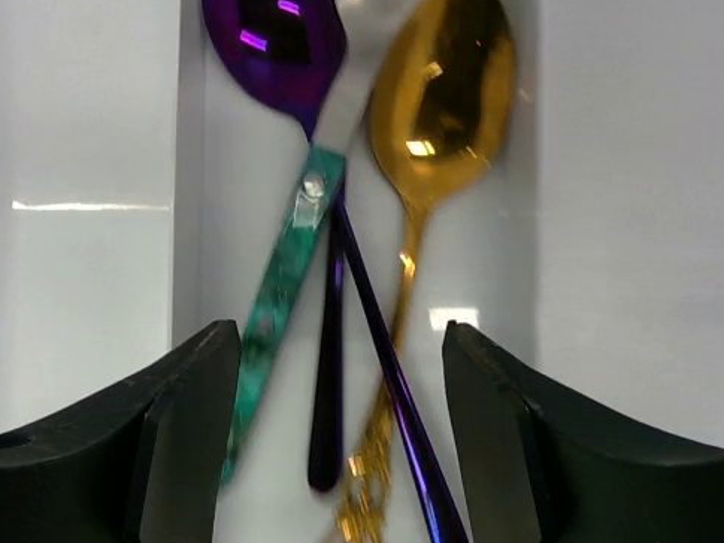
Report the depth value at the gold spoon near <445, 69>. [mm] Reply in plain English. Seen from the camera, the gold spoon near <445, 69> lies at a depth of 171 mm.
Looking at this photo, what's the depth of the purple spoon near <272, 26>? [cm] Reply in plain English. The estimated depth of the purple spoon near <272, 26> from the camera is 17.4 cm.
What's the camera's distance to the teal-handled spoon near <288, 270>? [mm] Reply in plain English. The teal-handled spoon near <288, 270> appears at a camera distance of 182 mm.
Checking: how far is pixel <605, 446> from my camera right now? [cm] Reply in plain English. The range from the camera to pixel <605, 446> is 7.1 cm.
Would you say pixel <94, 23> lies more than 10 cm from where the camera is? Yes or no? yes
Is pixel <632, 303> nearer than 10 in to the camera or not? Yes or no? yes
